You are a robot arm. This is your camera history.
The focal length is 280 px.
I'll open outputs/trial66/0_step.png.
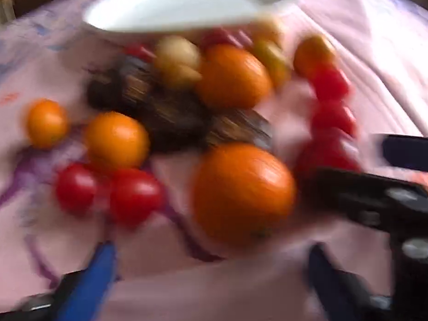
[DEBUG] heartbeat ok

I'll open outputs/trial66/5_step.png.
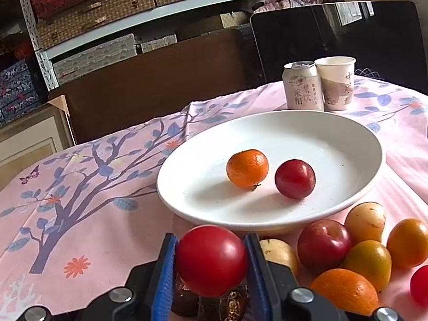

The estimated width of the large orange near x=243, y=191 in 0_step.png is 44 millimetres.
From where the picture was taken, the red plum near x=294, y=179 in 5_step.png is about 253 millimetres away.
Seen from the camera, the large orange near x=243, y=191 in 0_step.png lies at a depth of 106 millimetres.
